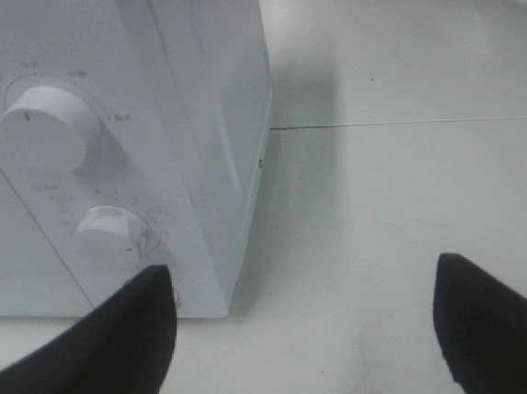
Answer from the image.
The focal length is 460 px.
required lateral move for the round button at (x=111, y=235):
left
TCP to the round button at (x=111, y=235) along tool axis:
11.0 cm
